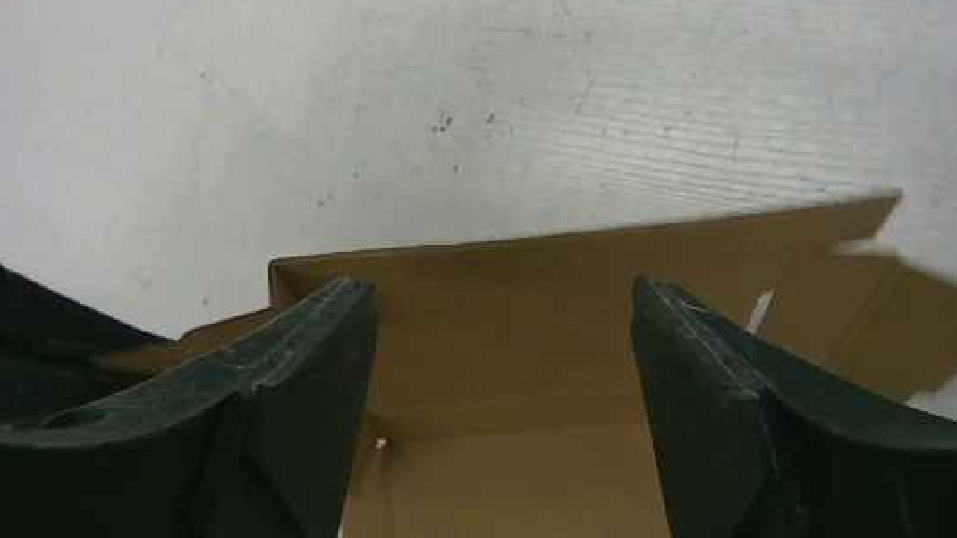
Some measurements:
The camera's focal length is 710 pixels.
Tell me the distance between the camera and the thin brown kraft paper box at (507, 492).
I'd estimate 27.3 cm.
Sideways distance, fingertips to the thin brown kraft paper box?
Close to 0.3 cm right.
